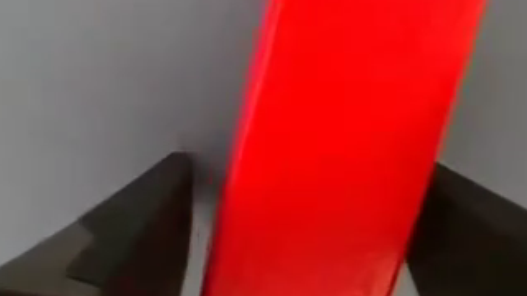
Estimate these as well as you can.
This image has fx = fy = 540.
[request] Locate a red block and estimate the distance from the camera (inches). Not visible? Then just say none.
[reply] (346,125), 3.2in
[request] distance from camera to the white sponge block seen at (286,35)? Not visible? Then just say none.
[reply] none
